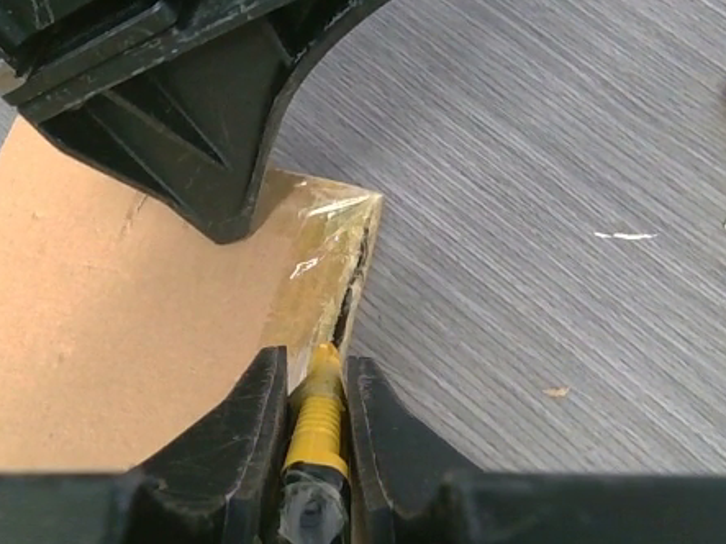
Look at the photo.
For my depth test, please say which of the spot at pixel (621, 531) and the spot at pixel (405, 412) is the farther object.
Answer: Comparing the spot at pixel (405, 412) and the spot at pixel (621, 531), the more distant object is the spot at pixel (405, 412).
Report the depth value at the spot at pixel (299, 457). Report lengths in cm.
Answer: The camera sees the spot at pixel (299, 457) at a depth of 9.8 cm.
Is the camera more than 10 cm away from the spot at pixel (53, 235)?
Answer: Yes
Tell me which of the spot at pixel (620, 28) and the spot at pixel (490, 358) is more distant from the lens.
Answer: In this photo, of the spot at pixel (620, 28) and the spot at pixel (490, 358), the more distant one is the spot at pixel (620, 28).
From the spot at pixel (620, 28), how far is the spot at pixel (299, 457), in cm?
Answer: The vector from the spot at pixel (620, 28) to the spot at pixel (299, 457) has a length of 25.5 cm.
